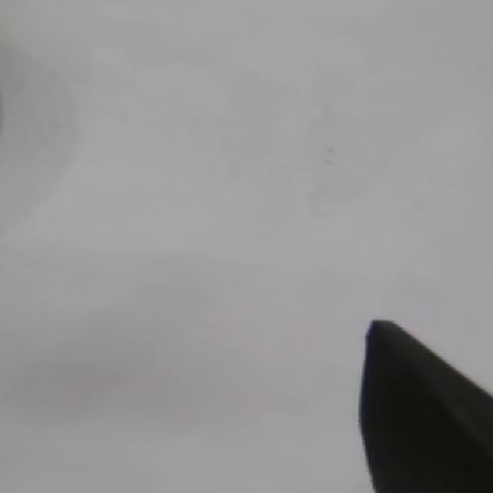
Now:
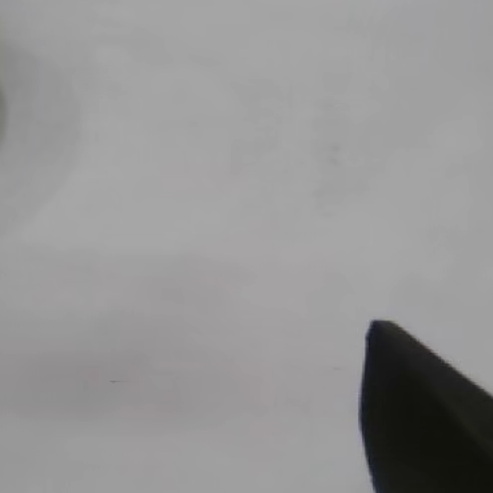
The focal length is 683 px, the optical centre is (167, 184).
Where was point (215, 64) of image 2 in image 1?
[212, 63]
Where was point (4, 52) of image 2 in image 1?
[0, 51]
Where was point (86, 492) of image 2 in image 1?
[82, 492]
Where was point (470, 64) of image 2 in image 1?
[467, 64]
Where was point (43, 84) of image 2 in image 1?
[39, 83]
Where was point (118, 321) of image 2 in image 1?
[114, 320]
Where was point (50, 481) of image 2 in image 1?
[46, 481]
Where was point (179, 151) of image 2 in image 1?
[176, 150]
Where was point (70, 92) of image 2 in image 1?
[66, 91]
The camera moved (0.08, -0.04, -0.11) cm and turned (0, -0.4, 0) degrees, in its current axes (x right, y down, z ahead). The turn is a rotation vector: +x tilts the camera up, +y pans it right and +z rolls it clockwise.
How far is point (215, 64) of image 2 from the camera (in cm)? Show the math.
Match in image 1: (212, 63)
Lens distortion: small
With the camera's turn undone = (212, 63) rotated by (0, 0.4, 0) degrees = (217, 63)
Parallax in x = 217 - 215 = 2 px, too small to triangulate
Depth by eye ≈ 51.1 cm
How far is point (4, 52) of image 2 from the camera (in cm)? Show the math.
Match in image 1: (0, 51)
Lens distortion: small
With the camera's turn undone = (0, 51) rotated by (0, 0.4, 0) degrees = (5, 51)
Parallax in x = 5 - 4 = 1 px, too small to triangulate
Depth by eye ≈ 52.4 cm
